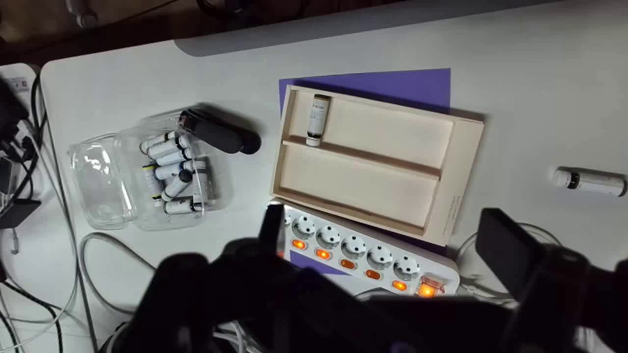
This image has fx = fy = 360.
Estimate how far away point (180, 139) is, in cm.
61.7
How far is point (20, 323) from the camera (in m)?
0.848
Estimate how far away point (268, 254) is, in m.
0.115
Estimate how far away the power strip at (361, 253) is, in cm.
57.6
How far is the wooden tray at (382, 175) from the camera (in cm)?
54.2
